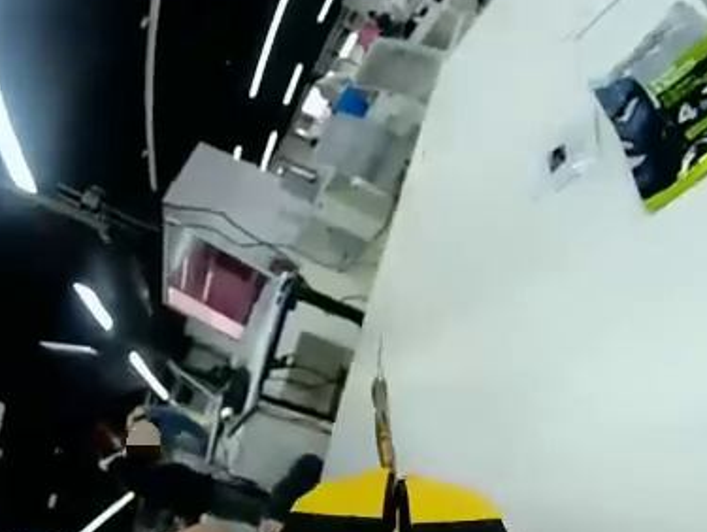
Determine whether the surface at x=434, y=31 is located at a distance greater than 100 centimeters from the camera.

yes

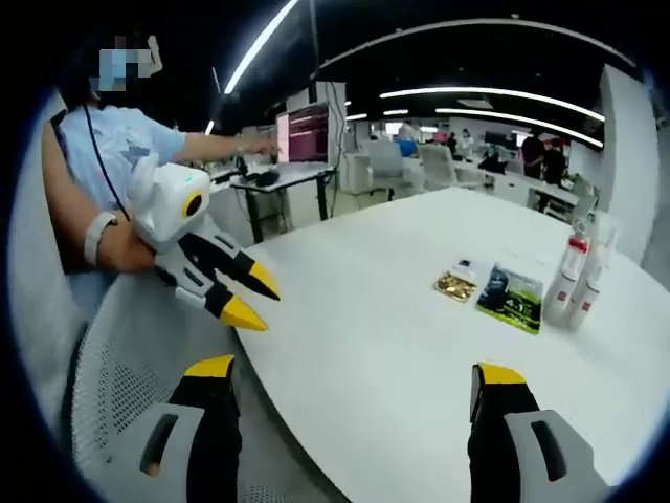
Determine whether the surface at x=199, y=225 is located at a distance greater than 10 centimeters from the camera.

yes

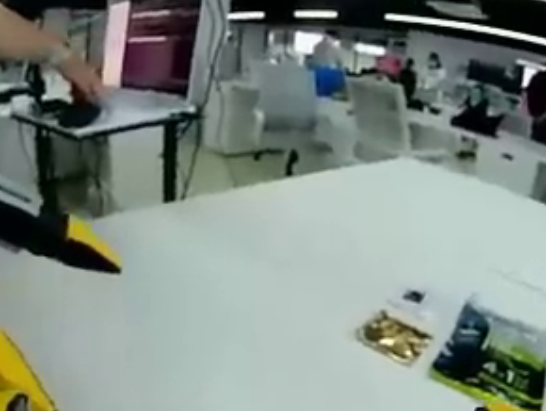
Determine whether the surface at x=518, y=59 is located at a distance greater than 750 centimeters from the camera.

no

